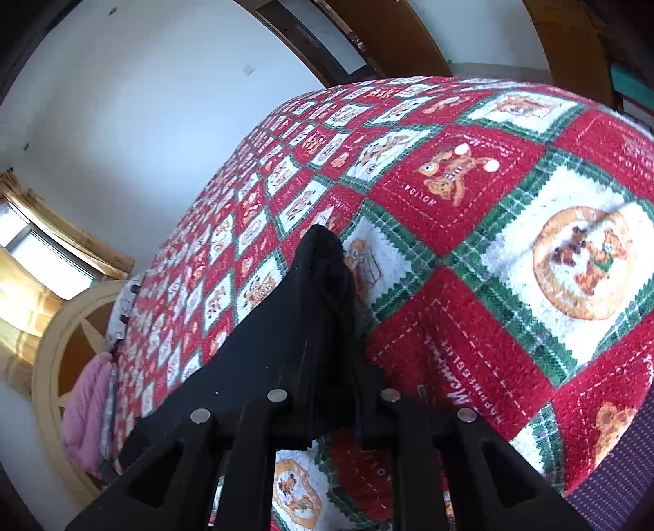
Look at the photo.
* **point column 234, row 108 distance to camera:** 179 centimeters
* **depth to the quilt located at column 511, row 262:** 8 centimeters
* **dist point column 234, row 108 to the quilt located at column 511, row 262:** 251 centimeters
* **nearer the camera, point column 251, row 168 or point column 417, row 104:** Point column 417, row 104
* **camera-to-point column 355, row 304 distance:** 13 centimeters
